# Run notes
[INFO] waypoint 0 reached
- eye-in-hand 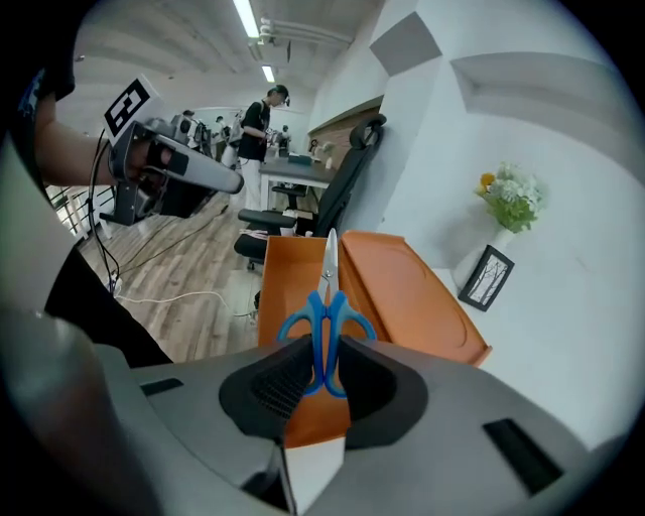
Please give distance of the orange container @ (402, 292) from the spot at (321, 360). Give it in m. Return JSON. {"result_m": 0.157}
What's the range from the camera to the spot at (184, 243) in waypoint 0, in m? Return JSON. {"result_m": 1.292}
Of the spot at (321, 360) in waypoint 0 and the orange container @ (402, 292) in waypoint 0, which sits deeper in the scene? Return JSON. {"result": "orange container @ (402, 292) in waypoint 0"}
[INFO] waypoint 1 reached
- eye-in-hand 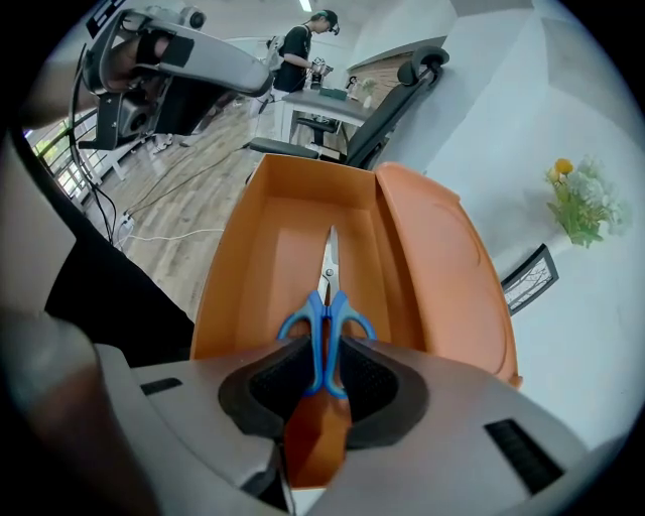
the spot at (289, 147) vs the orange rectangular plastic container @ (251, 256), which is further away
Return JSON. {"result": "spot at (289, 147)"}
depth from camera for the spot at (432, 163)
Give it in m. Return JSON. {"result_m": 0.435}
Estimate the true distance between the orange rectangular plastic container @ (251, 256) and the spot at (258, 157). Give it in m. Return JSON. {"result_m": 1.990}
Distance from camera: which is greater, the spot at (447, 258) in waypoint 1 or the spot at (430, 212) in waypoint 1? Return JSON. {"result": "spot at (430, 212) in waypoint 1"}
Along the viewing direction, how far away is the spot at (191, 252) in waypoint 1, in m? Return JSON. {"result_m": 0.882}
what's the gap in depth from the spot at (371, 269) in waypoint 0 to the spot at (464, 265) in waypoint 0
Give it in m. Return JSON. {"result_m": 0.147}
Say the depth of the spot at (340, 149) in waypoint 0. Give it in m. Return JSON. {"result_m": 2.055}
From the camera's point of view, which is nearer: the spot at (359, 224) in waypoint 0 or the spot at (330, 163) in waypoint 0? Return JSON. {"result": "spot at (359, 224) in waypoint 0"}
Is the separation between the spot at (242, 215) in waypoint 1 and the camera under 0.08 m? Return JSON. {"result": false}
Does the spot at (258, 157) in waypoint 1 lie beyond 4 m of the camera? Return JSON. {"result": false}
